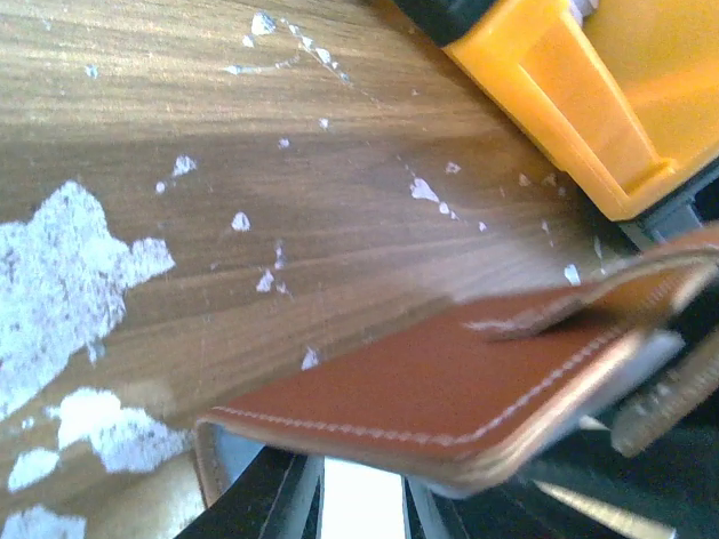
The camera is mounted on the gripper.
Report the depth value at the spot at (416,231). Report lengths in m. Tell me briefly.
The camera is separated from the spot at (416,231) by 0.149 m.
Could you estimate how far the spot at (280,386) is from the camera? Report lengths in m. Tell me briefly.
In this image, the depth of the spot at (280,386) is roughly 0.108 m.
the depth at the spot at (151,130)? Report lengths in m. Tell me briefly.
In camera coordinates, the spot at (151,130) has a depth of 0.096 m.
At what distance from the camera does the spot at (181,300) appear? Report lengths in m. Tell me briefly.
The estimated depth of the spot at (181,300) from the camera is 0.099 m.
